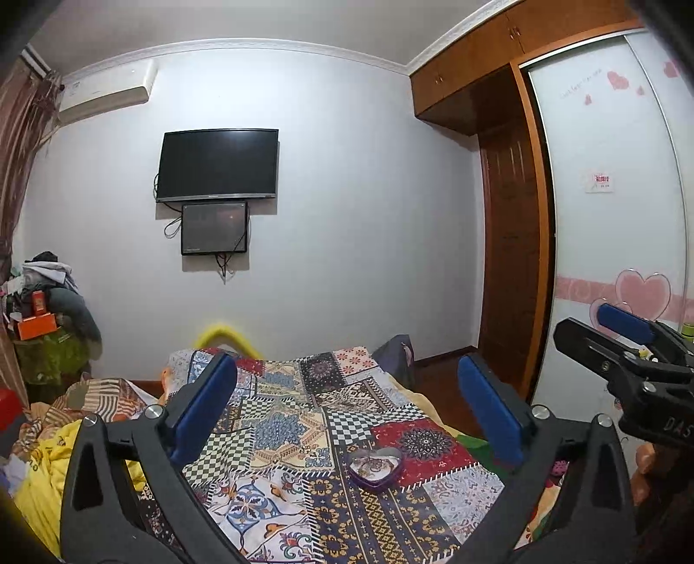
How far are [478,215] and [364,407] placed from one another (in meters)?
1.997

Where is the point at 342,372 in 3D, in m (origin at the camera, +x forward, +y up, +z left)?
(0.910, -0.331, 0.022)

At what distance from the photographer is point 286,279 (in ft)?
5.201

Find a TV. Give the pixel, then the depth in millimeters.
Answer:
(217, 165), 1289 millimeters

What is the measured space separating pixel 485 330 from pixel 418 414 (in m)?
1.788

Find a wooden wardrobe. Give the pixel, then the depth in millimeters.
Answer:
[512,226], 1715 millimeters

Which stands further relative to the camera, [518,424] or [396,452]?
[396,452]

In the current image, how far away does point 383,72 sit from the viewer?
5.467ft

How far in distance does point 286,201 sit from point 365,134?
29.39 inches

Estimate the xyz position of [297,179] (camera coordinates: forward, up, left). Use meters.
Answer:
(1.546, 0.616, 0.312)

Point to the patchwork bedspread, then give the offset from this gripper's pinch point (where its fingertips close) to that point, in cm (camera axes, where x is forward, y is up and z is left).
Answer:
(282, 430), offset (36.9, -29.0, 14.2)

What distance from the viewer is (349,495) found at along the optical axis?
0.338 m

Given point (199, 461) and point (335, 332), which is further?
point (335, 332)

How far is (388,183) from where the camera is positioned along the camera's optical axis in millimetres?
1775

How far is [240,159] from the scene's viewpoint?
133.5 centimetres

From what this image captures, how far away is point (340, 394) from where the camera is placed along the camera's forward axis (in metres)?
0.812

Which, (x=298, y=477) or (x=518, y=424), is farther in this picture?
(x=298, y=477)

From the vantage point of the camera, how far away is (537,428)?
0.193 feet

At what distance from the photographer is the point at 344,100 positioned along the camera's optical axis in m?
1.588

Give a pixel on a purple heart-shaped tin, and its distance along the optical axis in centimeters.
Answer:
(375, 467), 38.6 centimeters

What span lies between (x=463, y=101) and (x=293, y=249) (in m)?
1.560
